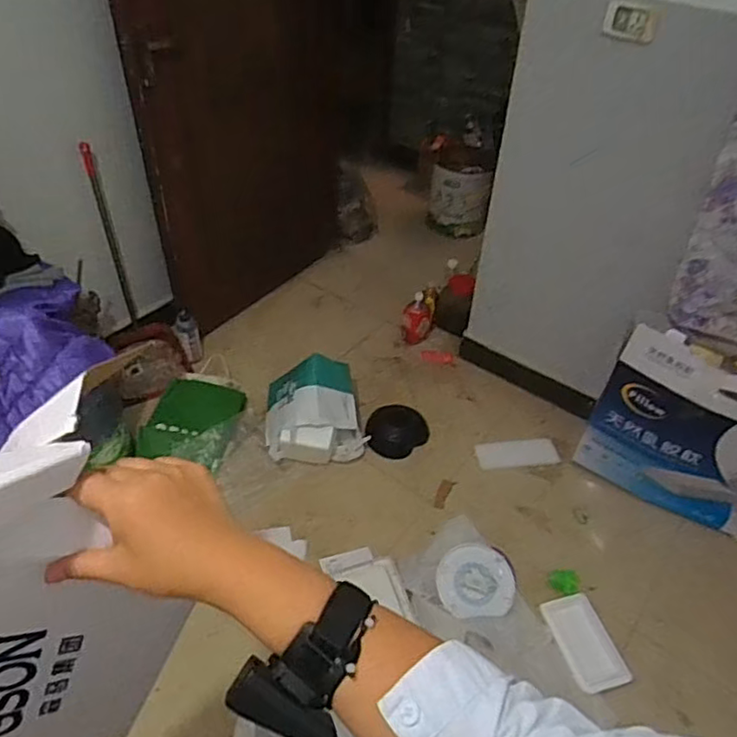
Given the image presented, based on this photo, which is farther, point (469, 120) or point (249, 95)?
point (469, 120)

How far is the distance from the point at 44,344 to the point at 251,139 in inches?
42.16

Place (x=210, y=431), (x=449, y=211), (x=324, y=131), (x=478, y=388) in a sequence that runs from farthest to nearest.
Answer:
(x=449, y=211), (x=324, y=131), (x=478, y=388), (x=210, y=431)

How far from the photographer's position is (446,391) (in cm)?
190.6

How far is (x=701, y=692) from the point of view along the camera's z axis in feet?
4.244

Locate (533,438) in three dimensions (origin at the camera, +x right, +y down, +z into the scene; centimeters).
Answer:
(46.3, 19.8, 174.5)

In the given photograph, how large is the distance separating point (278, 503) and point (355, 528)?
0.684ft

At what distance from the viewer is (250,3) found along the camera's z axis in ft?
6.138

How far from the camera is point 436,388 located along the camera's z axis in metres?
1.922

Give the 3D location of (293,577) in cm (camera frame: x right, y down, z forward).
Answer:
(-4.7, 13.1, 38.9)

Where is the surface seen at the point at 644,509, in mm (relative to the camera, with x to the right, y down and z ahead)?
(724, 372, 1633)

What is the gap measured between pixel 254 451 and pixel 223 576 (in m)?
1.371

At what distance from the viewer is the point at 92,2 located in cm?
141.6

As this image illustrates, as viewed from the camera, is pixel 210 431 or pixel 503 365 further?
pixel 503 365

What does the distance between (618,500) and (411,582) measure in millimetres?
619

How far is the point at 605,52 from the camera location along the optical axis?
4.568 feet

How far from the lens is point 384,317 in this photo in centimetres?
203.6

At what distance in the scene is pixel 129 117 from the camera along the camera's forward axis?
1.572 meters

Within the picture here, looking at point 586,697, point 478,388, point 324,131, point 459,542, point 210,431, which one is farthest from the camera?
point 324,131

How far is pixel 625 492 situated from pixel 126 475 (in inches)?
60.90

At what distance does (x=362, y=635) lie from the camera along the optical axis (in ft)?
1.225

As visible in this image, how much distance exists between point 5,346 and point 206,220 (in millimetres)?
924

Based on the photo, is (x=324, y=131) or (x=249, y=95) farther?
(x=324, y=131)
